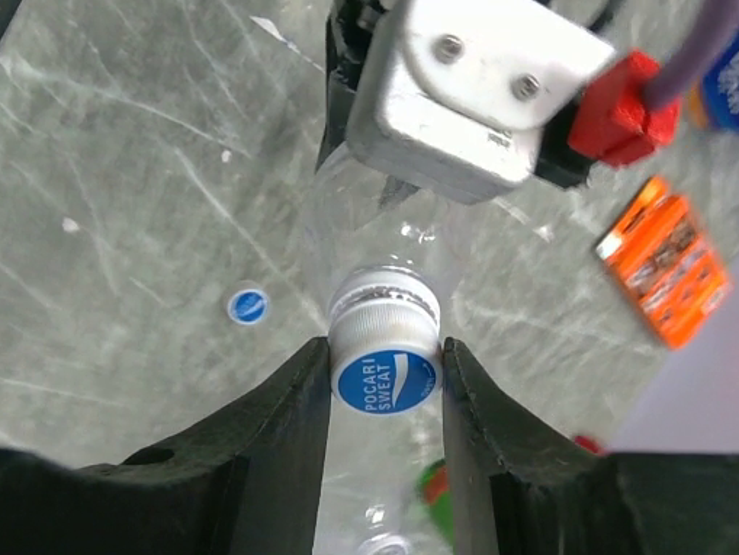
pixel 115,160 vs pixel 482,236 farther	pixel 482,236
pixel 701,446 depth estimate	631 mm
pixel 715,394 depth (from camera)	640 mm
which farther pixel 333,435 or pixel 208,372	pixel 333,435
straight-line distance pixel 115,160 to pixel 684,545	392 mm
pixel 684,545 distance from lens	29 mm
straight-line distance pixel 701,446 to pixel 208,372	554 mm
